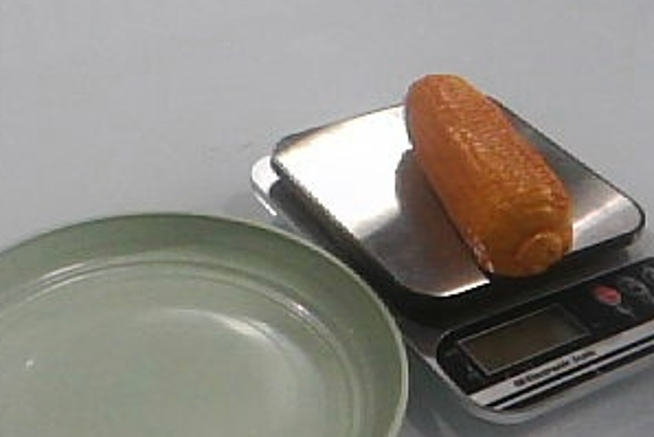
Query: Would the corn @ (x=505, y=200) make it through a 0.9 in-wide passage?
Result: no
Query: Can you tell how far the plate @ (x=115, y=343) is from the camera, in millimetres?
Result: 458 mm
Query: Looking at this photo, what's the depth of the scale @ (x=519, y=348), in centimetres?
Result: 44.1 cm
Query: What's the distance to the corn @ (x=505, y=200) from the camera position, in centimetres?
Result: 43.2 cm
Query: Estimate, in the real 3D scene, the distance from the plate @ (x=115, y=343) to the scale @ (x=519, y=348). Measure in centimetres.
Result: 16.9 cm
